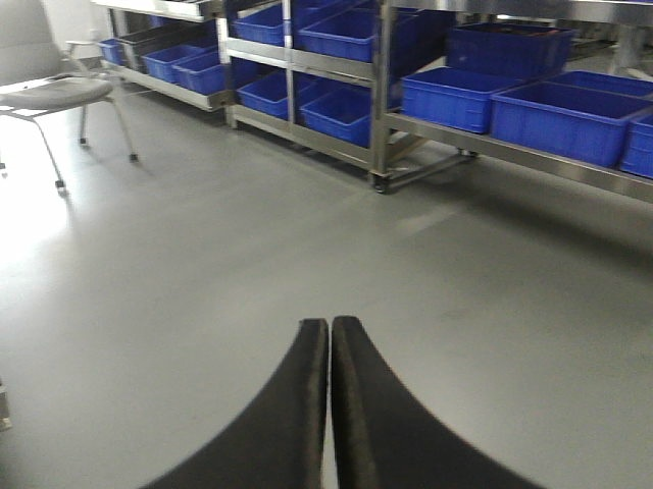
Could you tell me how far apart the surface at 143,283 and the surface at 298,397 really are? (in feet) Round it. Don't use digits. Six feet
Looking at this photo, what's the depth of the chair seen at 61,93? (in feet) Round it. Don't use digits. Eight feet
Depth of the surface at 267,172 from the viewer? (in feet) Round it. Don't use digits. Eight feet
